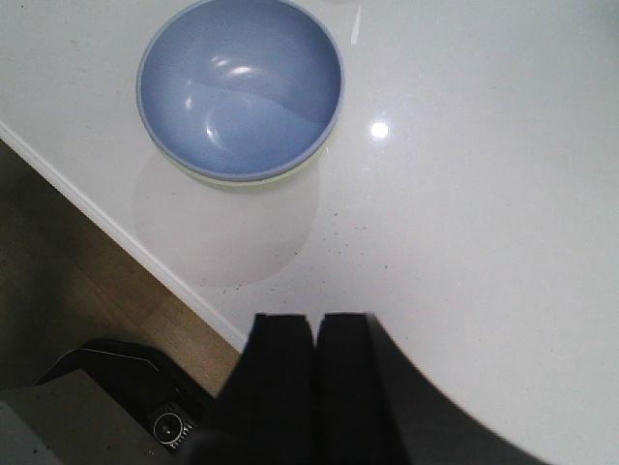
How much distance separates the camera from the blue bowl located at (240, 87)? I need it in mm. Return JSON. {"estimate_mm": 368}
How much distance separates the camera from the point at (302, 161)? I need it in mm. Return JSON. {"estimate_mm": 294}
How much distance separates the camera from the green bowl located at (280, 170)? I need it in mm. Return JSON. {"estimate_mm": 291}
How much distance separates the camera from the point at (438, 449)? I need it in mm. Return JSON. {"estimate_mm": 68}
